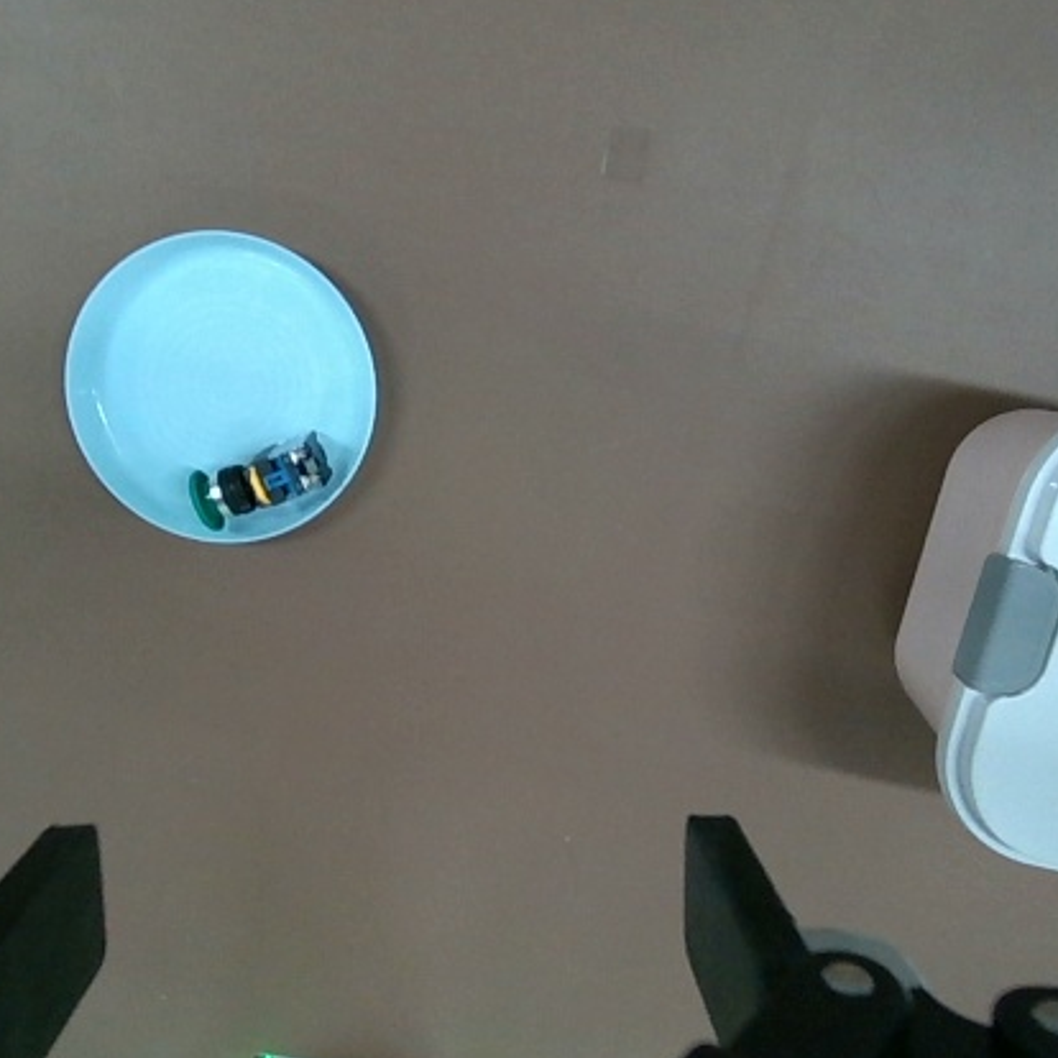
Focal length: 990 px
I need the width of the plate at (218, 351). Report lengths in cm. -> about 18.3 cm
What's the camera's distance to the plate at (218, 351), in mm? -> about 592 mm
